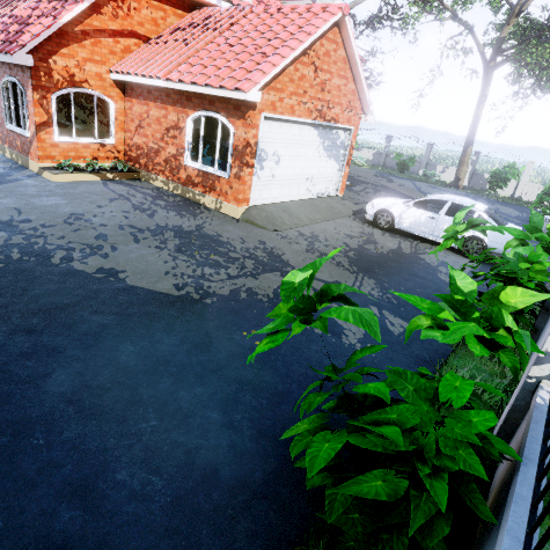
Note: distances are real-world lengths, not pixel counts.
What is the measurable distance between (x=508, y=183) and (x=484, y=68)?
24.8 ft

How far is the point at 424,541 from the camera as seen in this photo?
8.21 feet

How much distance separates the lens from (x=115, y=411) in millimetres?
3770

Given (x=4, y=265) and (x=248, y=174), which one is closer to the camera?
(x=4, y=265)

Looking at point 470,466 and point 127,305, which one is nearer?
point 470,466

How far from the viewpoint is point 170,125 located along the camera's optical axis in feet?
38.1

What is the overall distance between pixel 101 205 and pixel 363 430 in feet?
30.7

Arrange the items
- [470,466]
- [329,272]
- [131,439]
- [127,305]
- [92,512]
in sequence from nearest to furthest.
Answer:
[470,466] → [92,512] → [131,439] → [127,305] → [329,272]

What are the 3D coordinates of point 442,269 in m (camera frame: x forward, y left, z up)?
(9.48, -4.28, 0.15)

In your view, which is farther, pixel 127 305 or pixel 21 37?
pixel 21 37

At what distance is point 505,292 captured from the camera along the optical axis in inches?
118

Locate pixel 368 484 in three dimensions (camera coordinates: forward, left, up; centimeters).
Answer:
(239, -60, -134)

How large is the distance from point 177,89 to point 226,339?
8.99 m

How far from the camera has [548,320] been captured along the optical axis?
5.73 meters

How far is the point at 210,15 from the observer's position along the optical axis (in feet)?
41.6

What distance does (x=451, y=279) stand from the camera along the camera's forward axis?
3.09 metres

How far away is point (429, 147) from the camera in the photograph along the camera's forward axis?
90.3ft

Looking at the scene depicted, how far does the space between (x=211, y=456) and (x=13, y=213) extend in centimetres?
779

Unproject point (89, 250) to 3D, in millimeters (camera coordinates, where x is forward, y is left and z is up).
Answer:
(7152, 3593, 473)

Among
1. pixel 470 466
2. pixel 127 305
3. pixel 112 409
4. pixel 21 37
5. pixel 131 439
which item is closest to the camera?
pixel 470 466

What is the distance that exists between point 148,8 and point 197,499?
14658 mm

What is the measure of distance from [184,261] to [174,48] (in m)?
8.26

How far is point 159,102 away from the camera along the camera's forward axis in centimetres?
1170
